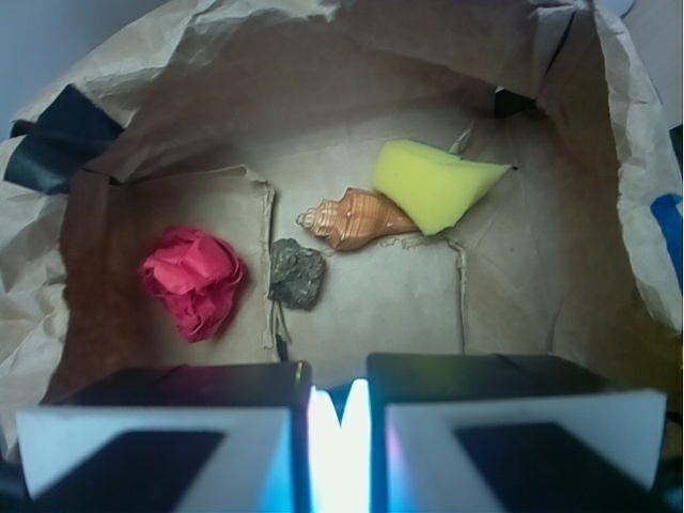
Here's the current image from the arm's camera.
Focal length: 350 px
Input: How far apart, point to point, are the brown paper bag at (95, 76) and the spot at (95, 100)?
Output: 0.8 centimetres
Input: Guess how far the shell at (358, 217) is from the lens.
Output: 18.4 centimetres
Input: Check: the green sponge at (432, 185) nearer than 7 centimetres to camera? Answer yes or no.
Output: no
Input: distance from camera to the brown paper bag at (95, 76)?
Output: 11.7 centimetres
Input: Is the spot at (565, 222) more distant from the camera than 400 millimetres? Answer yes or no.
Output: no
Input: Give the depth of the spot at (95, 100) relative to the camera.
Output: 12.0 centimetres
